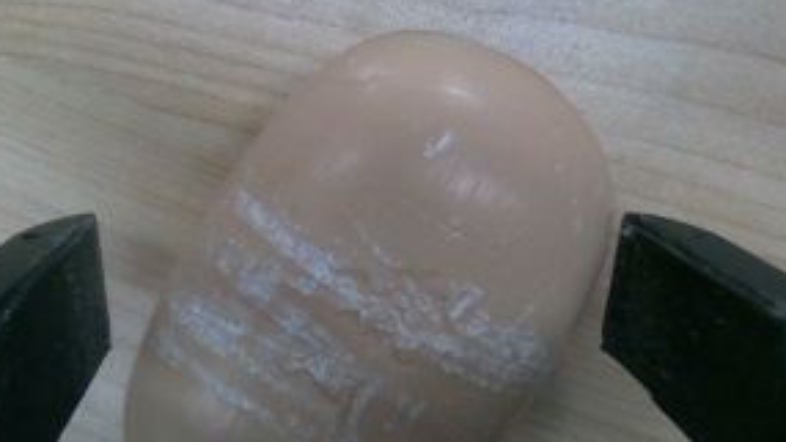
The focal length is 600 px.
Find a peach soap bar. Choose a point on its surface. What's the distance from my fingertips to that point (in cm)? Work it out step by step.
Where the fingertips would meet: at (370, 259), depth: about 11.2 cm
Peach soap bar: at (369, 303), depth: about 7.5 cm
Forward = object depth - fingertip depth = 7.5 - 11.2 = -3.7 cm
Right of the fingertips: about -0.3 cm
Down from the fingertips: about 0.3 cm
Straight-line distance = sqrt(forward^2 + right^2 + down^2) = sqrt((-3.7)^2 + (-0.3)^2 + 0.3^2) = 3.7 cm
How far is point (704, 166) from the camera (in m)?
0.104
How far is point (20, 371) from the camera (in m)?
0.068
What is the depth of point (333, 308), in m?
0.075
